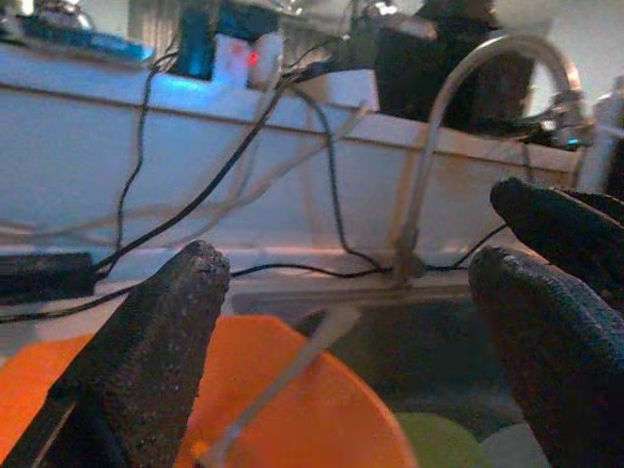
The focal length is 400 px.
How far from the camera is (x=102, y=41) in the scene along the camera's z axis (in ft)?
1.139

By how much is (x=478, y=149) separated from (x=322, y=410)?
494 mm

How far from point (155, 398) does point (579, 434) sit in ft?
0.228

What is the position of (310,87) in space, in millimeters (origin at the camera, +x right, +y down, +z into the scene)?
(-8, -178, 474)

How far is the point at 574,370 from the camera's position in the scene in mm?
66

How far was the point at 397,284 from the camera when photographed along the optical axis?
0.561m

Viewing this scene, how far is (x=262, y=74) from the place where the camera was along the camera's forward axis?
465 mm

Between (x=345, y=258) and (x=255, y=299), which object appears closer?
(x=255, y=299)

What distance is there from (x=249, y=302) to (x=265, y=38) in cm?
31.0

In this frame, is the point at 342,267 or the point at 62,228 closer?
the point at 62,228

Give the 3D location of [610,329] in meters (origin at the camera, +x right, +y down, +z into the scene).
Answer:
(0.048, 0.015, 0.064)

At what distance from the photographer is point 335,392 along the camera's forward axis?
22.8 centimetres

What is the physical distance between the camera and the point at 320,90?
470 mm

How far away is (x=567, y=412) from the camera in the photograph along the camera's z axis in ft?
0.218

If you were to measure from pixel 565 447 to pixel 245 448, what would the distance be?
7.91 inches

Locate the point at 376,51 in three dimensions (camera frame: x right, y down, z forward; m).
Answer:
(0.091, -0.282, 0.602)

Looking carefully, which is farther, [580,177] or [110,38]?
[580,177]

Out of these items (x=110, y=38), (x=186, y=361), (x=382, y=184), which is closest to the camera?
(x=186, y=361)

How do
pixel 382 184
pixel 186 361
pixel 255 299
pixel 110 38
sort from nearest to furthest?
pixel 186 361, pixel 110 38, pixel 255 299, pixel 382 184

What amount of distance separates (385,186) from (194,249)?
48.8 centimetres

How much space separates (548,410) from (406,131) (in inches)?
19.70

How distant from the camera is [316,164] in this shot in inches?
19.81

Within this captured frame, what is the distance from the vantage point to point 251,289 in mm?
482
